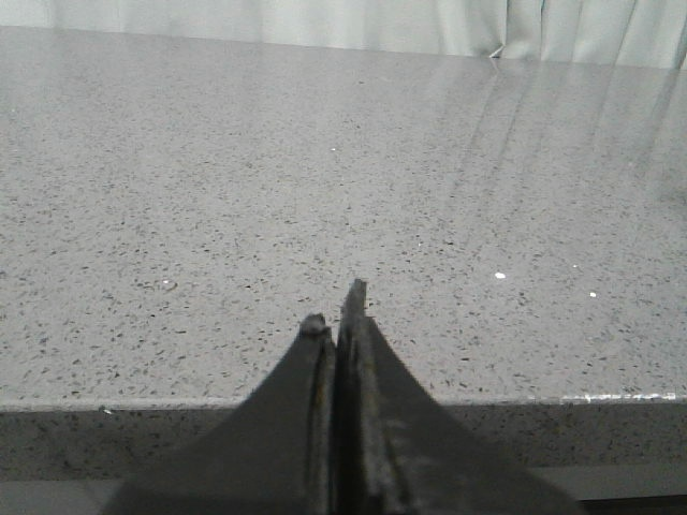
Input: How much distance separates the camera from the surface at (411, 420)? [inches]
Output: About 3.0 inches.
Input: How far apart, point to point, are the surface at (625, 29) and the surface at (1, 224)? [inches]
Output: About 32.0 inches.
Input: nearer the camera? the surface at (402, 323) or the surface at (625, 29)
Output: The surface at (402, 323).
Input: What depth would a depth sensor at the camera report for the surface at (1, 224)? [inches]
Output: About 10.7 inches.
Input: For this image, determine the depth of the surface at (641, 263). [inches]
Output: About 11.2 inches.
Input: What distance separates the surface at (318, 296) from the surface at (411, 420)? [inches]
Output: About 6.5 inches.
